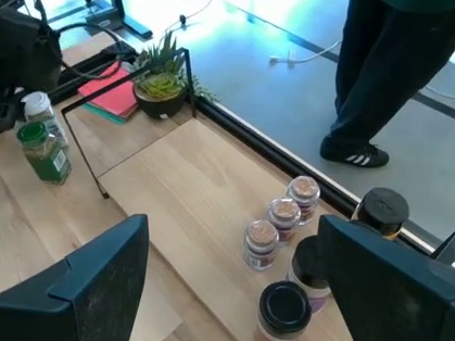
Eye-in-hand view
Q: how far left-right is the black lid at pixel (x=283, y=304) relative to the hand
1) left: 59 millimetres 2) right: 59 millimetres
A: 2
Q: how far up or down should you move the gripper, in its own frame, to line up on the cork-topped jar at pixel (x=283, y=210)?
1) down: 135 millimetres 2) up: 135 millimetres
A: 1
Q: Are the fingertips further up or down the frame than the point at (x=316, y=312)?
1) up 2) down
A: 1
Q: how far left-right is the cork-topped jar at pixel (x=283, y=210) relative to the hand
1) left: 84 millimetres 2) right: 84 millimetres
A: 2
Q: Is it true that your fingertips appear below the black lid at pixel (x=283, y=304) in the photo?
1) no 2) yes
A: 1
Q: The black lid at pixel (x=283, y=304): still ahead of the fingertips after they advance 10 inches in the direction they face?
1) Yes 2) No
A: 2
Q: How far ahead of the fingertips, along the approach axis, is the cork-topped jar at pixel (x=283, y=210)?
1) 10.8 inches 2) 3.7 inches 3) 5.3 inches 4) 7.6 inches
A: 1
